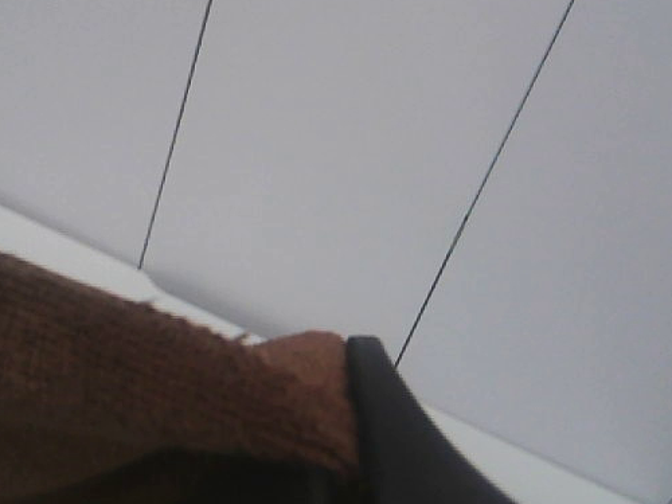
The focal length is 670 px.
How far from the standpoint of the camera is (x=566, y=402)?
2.719 feet

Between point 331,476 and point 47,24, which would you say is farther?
point 47,24

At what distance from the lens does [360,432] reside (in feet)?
0.290

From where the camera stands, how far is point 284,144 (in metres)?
0.788

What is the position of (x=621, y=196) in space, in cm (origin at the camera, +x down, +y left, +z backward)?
(-5.8, -29.8, -70.2)

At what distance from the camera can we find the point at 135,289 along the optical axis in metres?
0.906

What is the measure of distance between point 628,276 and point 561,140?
0.558ft

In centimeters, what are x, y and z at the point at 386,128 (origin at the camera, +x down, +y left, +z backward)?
(-13.8, -5.6, -74.2)

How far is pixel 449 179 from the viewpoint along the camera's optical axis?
74.5 centimetres

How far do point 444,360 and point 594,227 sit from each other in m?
0.251

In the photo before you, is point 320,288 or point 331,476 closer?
point 331,476

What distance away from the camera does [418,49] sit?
2.283 ft

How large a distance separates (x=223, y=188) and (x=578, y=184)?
41.8 centimetres

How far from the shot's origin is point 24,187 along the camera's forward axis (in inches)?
37.18

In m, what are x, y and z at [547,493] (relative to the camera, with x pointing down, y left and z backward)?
(0.288, -0.252, -0.826)

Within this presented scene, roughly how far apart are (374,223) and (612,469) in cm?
42.9

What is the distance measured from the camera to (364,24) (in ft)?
2.306

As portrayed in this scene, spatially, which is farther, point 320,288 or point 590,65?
point 320,288

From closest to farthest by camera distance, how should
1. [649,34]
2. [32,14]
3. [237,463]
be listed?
[237,463], [649,34], [32,14]

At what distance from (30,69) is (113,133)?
133 millimetres

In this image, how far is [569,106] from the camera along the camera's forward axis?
678mm

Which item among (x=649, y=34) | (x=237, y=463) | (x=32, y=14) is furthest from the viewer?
(x=32, y=14)

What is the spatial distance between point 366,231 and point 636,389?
0.361 metres
